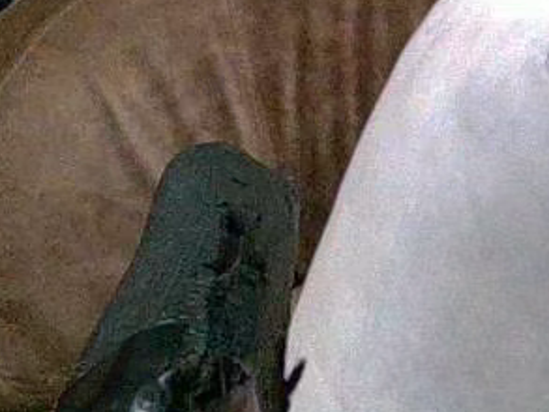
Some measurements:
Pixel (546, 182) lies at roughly 0.27 m from the camera.
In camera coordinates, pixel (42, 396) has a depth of 0.67 m.
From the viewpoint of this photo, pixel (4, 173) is 0.61 m away.
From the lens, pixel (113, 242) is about 0.66 m away.
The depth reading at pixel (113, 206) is 0.66 m.
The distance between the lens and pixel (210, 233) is 0.08 m.
